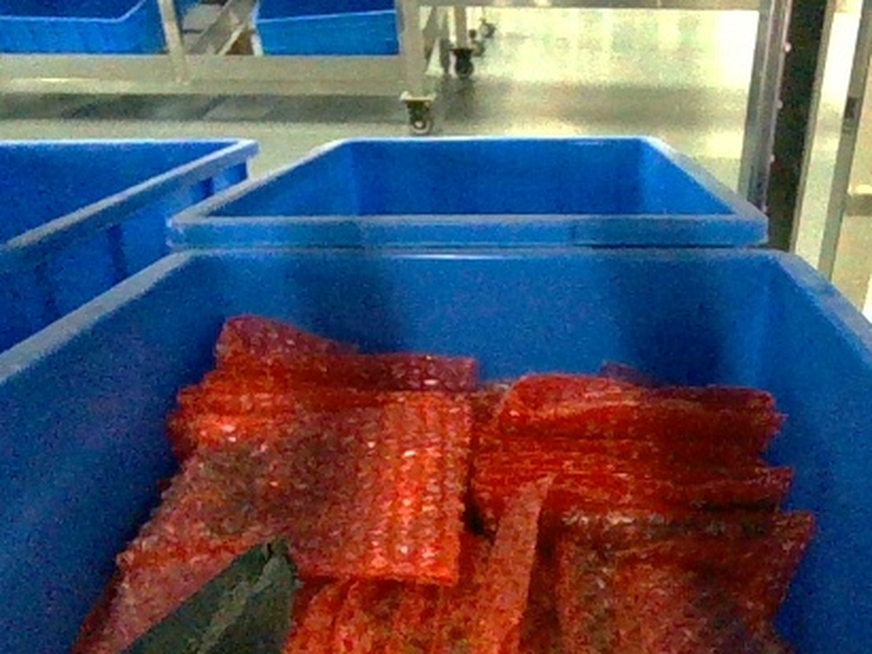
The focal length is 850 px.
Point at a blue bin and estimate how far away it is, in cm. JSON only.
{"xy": [378, 194], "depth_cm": 91.5}
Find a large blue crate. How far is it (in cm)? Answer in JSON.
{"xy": [11, 483], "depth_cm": 30.2}
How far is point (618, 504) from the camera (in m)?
0.377
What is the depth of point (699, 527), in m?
0.377
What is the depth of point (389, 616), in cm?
30.9
